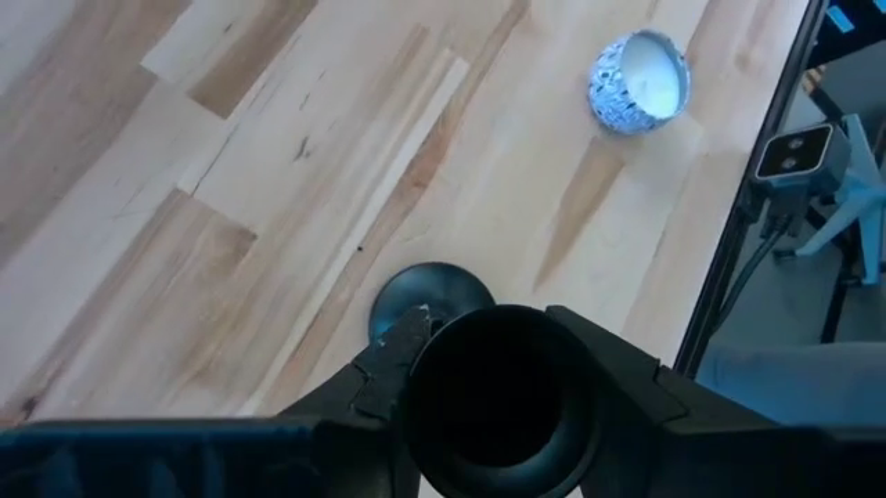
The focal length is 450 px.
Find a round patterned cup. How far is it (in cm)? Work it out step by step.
Location: (641, 82)
Opposite edges: (594, 113), (681, 54)
Span in pixels = sqrt((681 - 594)**2 + (113 - 54)**2) = 105 px
Real span ~ 7.0 cm
Distance from the camera = focal length * real span / span in pixels = 450 * 7.0 / 105 = 30.0 cm
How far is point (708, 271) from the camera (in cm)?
33.9
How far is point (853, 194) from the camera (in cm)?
172.3
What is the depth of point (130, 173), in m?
0.208
